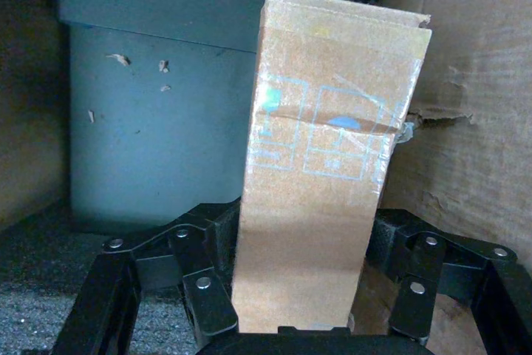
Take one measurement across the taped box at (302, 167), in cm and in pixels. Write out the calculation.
Actual span ≈ 5.2 cm
Edge pixels: (246, 161), (384, 176)
Apparent span = √((384 − 246)² + (176 − 161)²) = 139 px
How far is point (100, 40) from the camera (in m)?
0.282
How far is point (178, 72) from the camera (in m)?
0.296
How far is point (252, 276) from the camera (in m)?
0.131
